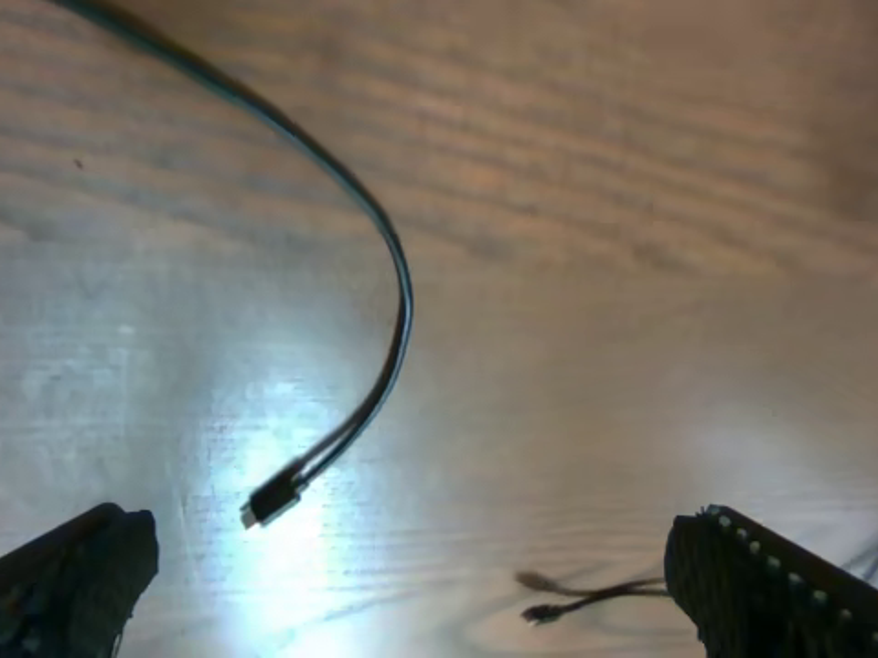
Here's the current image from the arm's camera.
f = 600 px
Laterally, the small plug @ (271, 503) lies away from the gripper tips by 6.3 cm to the left.
Depth-wise, along the approach, the small plug @ (271, 503) lies in front of the fingers by 13.1 cm.
